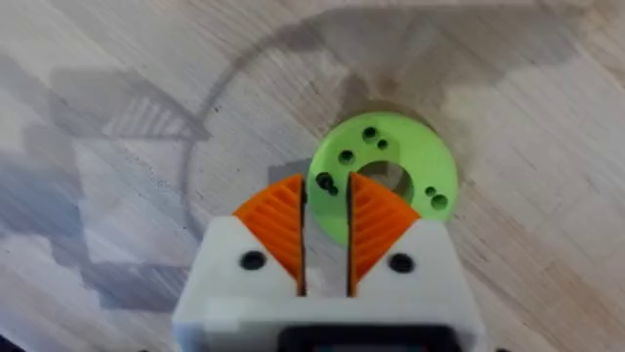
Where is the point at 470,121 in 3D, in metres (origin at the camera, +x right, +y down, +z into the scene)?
(0.092, -0.030, 0.215)

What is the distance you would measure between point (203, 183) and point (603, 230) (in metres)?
0.261

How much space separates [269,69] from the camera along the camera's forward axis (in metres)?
0.214

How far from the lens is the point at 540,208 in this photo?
0.746 ft

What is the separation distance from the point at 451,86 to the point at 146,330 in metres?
0.285

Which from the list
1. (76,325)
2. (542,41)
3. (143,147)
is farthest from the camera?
(76,325)

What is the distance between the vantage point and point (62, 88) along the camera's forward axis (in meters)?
0.227

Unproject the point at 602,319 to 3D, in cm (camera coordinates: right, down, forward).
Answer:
(19.8, 10.3, 24.8)

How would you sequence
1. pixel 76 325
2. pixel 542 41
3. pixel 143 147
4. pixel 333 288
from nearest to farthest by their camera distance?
1. pixel 542 41
2. pixel 143 147
3. pixel 333 288
4. pixel 76 325

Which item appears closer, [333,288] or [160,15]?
[160,15]

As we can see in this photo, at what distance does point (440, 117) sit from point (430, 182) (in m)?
0.041

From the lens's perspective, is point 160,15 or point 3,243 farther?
point 3,243

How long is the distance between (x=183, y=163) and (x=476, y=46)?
0.193 meters

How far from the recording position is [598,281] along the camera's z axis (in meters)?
0.239

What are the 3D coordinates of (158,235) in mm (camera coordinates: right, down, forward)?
(-112, 46, 254)

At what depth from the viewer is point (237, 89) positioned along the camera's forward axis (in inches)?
8.63

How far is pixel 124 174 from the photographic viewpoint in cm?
24.2

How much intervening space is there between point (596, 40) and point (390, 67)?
112 mm

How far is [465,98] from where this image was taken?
0.691 ft

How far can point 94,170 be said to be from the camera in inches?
9.55

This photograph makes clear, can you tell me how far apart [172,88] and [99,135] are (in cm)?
6.2

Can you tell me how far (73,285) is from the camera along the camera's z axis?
0.895 ft

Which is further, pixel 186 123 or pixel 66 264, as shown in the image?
pixel 66 264
